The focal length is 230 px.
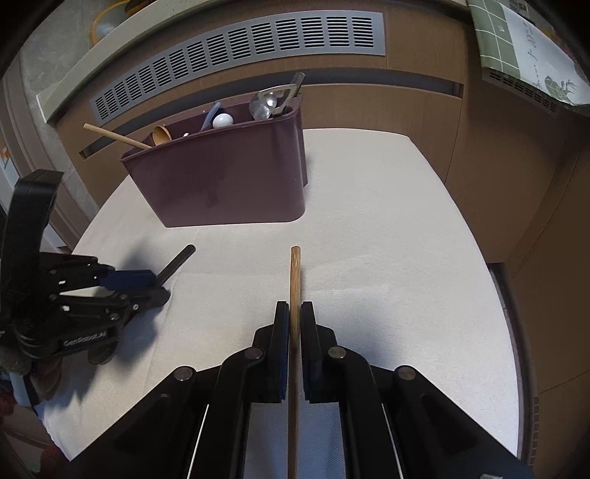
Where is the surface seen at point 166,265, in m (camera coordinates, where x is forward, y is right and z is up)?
(0.208, -0.131, -0.016)

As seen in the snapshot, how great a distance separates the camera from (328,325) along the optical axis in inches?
5.91

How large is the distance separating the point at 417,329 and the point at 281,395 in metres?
0.115

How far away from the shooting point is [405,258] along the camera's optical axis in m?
0.175

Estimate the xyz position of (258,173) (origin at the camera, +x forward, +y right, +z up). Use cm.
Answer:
(17.8, -2.9, 6.3)

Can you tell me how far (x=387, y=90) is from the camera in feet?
0.907

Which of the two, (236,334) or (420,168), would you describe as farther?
(420,168)

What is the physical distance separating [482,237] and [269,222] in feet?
2.081

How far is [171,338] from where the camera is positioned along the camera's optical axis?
0.156 m

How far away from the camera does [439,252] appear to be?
0.172 metres

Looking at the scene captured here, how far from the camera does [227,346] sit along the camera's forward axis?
0.149m

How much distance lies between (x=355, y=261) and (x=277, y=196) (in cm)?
8.7

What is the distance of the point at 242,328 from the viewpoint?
0.157 meters

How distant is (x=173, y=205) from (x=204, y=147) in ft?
0.289

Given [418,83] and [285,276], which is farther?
[418,83]

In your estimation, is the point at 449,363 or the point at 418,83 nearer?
the point at 449,363

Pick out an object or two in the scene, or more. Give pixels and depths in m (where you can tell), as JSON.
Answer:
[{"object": "maroon utensil holder", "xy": [229, 184], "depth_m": 0.189}, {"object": "thin wooden stick", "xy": [295, 273]}, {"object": "wooden spoon", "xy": [118, 138], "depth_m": 0.156}, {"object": "metal spoon", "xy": [262, 105], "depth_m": 0.188}, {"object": "spoon handle", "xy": [179, 260], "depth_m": 0.207}, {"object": "grey vent grille", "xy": [240, 48]}]

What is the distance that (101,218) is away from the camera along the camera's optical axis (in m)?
0.309
